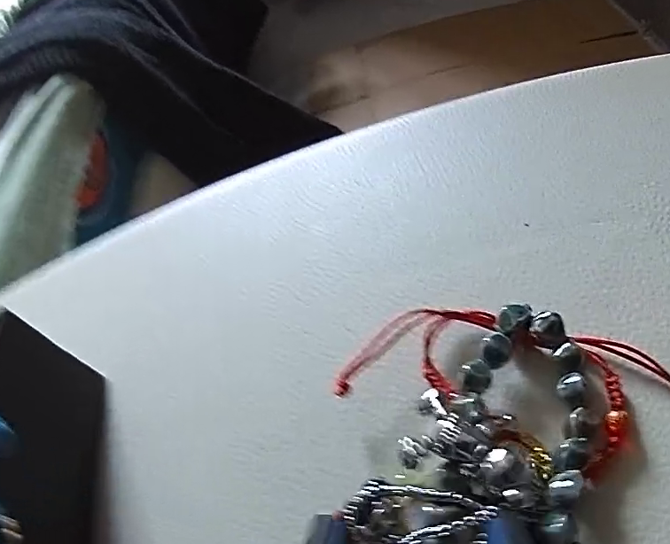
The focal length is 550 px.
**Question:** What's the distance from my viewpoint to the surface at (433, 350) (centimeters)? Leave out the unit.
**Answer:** 15.6

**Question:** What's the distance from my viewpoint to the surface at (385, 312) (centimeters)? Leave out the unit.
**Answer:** 16.9

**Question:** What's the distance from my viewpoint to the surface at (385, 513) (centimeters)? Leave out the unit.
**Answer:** 12.5

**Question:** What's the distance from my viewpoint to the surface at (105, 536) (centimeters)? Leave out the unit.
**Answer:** 16.4

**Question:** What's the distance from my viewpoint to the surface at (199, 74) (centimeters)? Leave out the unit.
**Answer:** 68.3

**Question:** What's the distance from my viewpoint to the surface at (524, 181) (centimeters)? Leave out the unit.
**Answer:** 17.9

